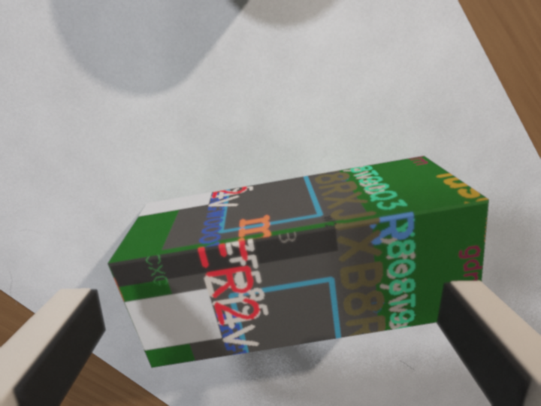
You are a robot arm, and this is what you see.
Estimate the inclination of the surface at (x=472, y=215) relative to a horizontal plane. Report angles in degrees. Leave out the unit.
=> 0
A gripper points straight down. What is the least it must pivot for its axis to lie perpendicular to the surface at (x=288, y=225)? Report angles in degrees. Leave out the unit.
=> 90
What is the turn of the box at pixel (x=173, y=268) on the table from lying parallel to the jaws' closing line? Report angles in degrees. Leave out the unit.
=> 9
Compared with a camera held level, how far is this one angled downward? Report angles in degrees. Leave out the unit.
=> 66
